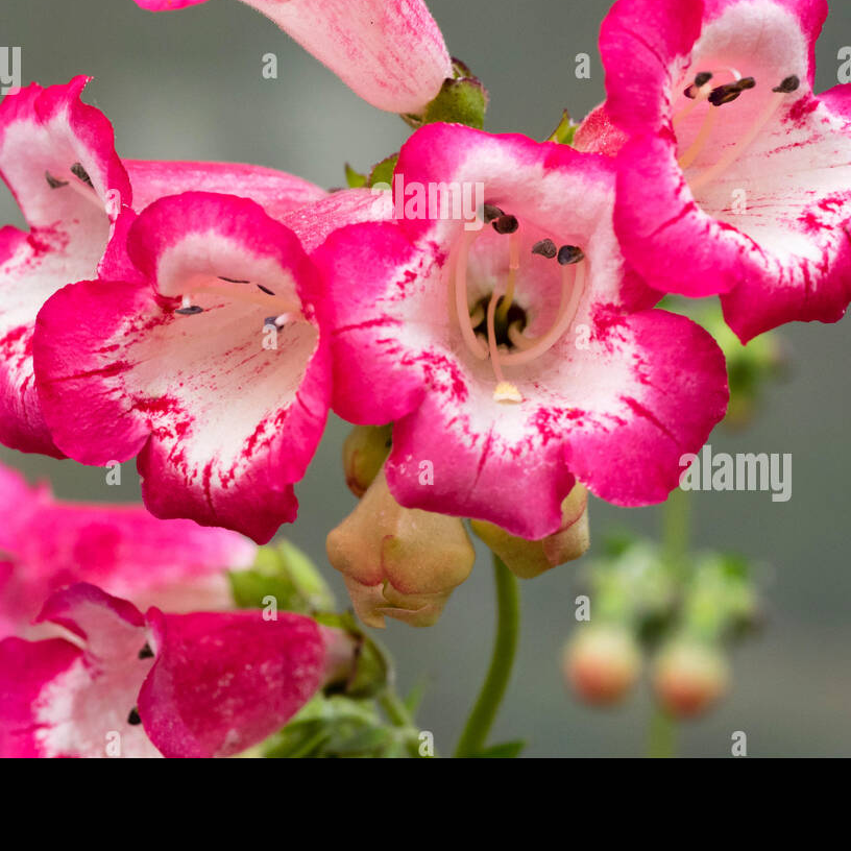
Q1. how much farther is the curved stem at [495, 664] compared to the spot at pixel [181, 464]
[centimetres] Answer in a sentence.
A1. The curved stem at [495, 664] sits deeper in the scene than the spot at pixel [181, 464], by 4 cm.

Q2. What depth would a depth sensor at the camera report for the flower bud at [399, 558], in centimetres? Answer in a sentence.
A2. In this image, the depth of the flower bud at [399, 558] is roughly 19 cm.

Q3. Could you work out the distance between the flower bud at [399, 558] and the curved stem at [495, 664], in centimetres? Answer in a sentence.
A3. The Euclidean distance from the flower bud at [399, 558] to the curved stem at [495, 664] measures 3 cm.

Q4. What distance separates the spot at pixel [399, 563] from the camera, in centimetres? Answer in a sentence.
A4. Along the camera's viewing axis, the spot at pixel [399, 563] is 19 cm out.

